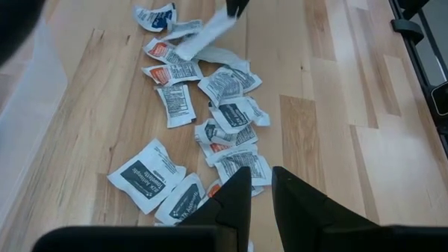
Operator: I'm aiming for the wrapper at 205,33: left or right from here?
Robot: Left, as far as I can tell.
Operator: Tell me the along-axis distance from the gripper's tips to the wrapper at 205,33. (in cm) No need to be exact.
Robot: Close to 20 cm.
